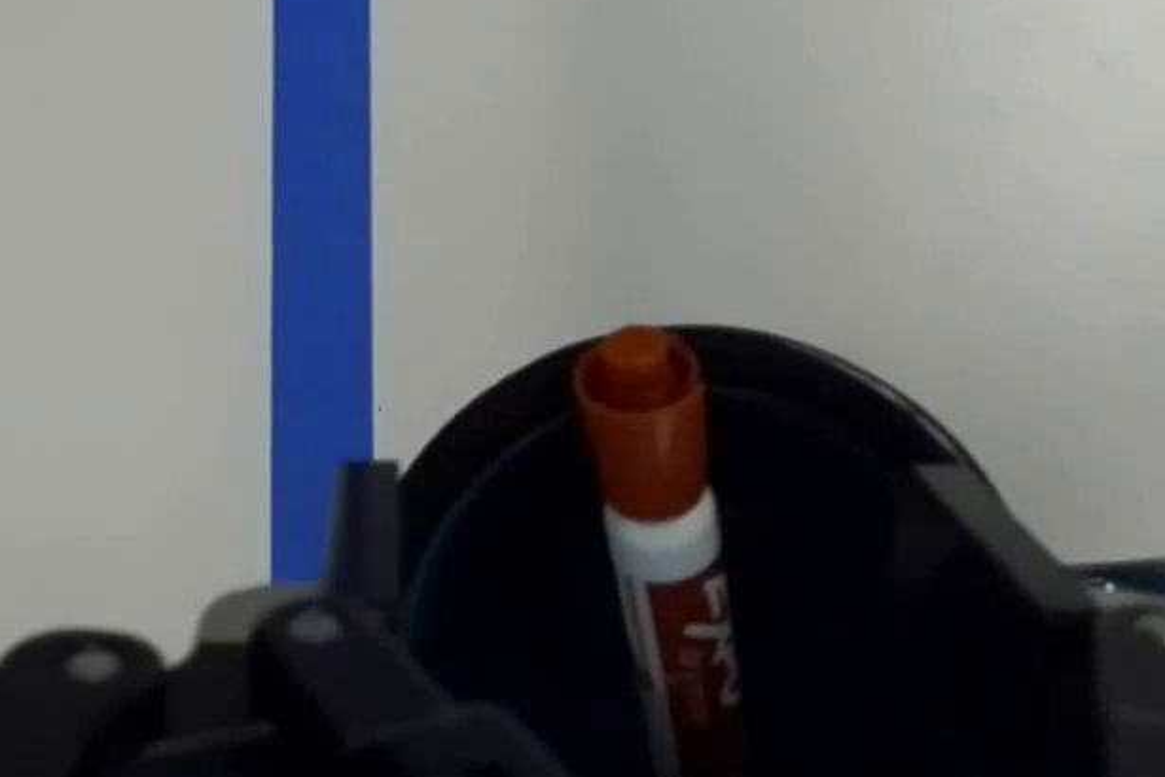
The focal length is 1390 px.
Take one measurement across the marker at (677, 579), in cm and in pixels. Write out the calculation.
True span ≈ 1.6 cm
Endpoints: (620, 591), (722, 570)
Span in pixels = √((722 − 620)² + (591 − 570)²) = 104 px
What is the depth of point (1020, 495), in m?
0.28
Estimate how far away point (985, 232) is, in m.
0.29
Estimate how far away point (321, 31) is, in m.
0.33
